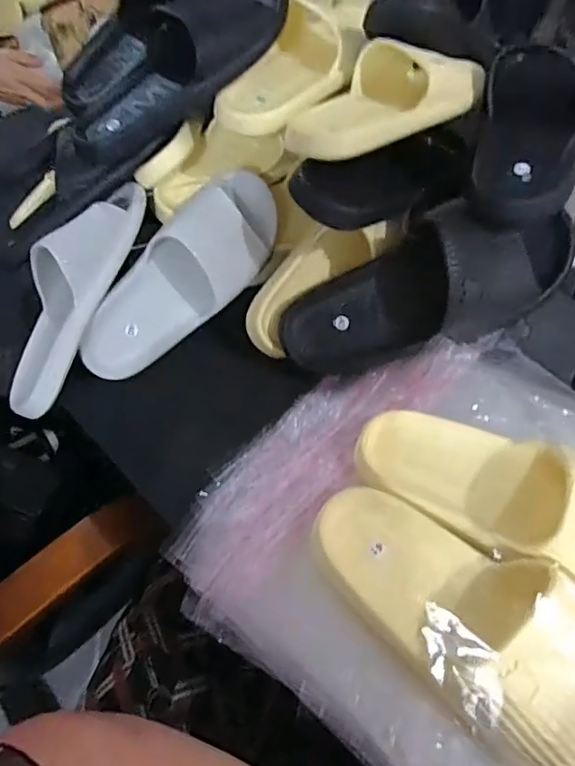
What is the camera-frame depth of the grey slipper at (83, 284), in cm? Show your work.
Edges: (134, 183), (16, 414)
Physical size across the line of sight ≈ 26.2 cm
Size in pixels = √((134 − 16)² + (414 − 183)²) = 259 px
Focal length ≈ 520 px
Distance = focal length × physical size / size in pixels = 520 × 26.2 / 259 = 52.6 cm
